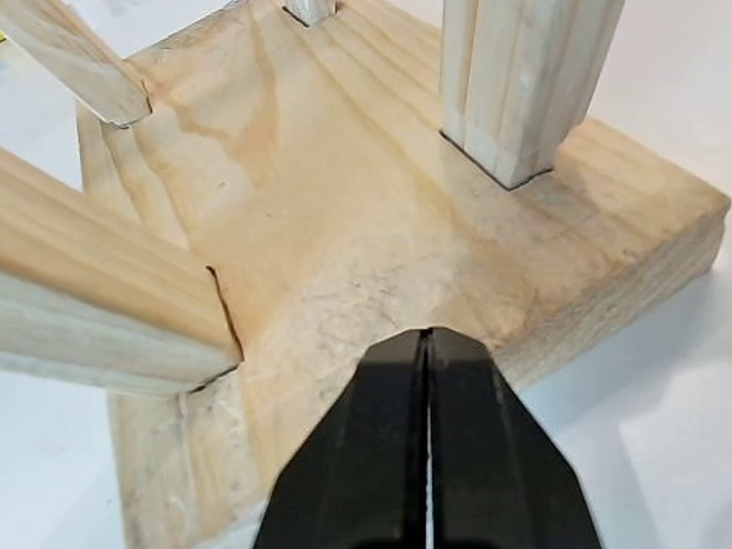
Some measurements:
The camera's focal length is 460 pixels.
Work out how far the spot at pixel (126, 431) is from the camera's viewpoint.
11.7 cm
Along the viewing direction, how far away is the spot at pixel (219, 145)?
19.4 cm
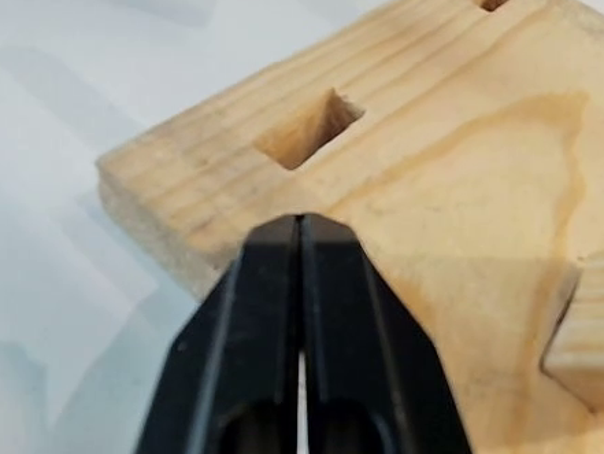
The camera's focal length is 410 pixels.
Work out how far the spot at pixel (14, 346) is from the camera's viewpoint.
10.5 cm
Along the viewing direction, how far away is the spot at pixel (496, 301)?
11.1 cm
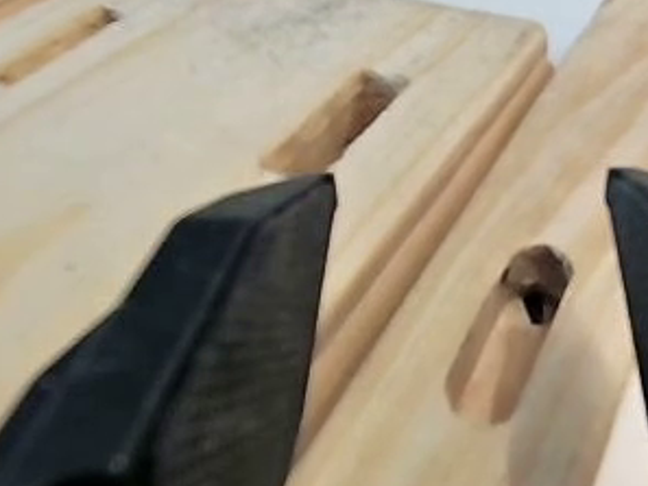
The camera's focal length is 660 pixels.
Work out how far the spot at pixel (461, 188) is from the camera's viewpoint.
12.7 cm
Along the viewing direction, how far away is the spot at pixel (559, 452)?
8.9 cm
